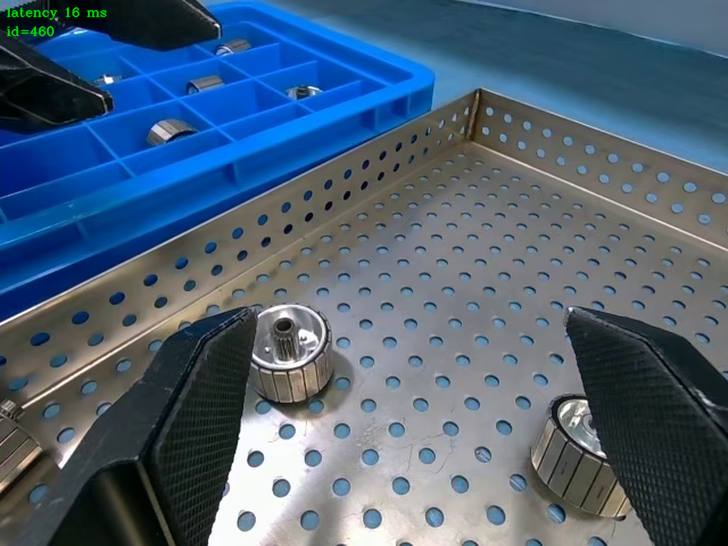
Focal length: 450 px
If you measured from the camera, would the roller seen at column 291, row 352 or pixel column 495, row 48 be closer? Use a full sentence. When the roller seen at column 291, row 352 and pixel column 495, row 48 are compared by distance to the camera, the closer is the roller seen at column 291, row 352.
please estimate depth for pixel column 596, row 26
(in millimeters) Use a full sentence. From where the picture was taken, pixel column 596, row 26 is about 523 mm away.
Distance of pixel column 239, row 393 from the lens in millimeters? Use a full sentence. As far as I can tell, pixel column 239, row 393 is 88 mm from the camera.
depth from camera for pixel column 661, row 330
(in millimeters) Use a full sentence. Looking through the camera, pixel column 661, row 330 is about 77 mm away.
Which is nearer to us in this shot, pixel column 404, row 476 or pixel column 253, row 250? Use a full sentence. Of pixel column 404, row 476 and pixel column 253, row 250, the shallower in depth is pixel column 404, row 476.
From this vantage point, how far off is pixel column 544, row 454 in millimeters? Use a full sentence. In camera coordinates, pixel column 544, row 454 has a depth of 153 mm.
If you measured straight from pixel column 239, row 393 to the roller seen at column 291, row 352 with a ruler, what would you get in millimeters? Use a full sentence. The 3D distance between pixel column 239, row 393 and the roller seen at column 291, row 352 comes to 84 mm.
